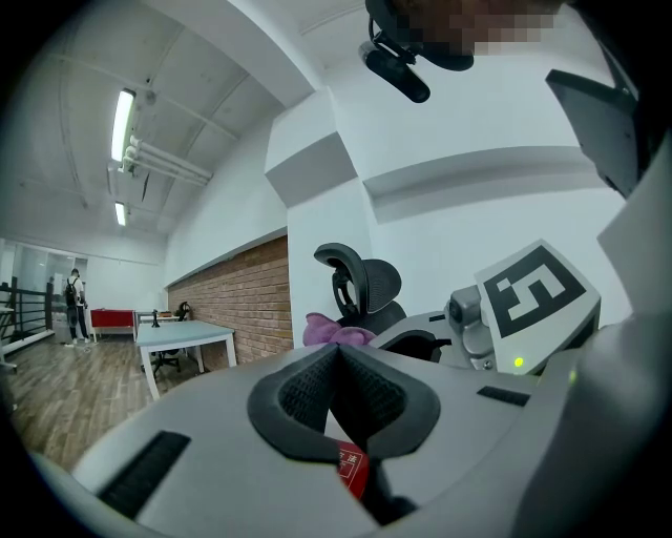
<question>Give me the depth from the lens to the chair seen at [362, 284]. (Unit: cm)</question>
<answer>Approximately 21.0 centimetres.</answer>
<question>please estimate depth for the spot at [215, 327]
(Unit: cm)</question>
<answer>Approximately 136.7 centimetres.</answer>
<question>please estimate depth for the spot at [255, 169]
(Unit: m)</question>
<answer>Approximately 1.133 metres.</answer>
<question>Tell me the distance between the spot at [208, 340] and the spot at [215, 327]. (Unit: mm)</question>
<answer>Approximately 380 millimetres.</answer>
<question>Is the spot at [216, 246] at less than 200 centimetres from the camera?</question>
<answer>Yep.</answer>
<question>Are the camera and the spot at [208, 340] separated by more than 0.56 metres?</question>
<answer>Yep.</answer>
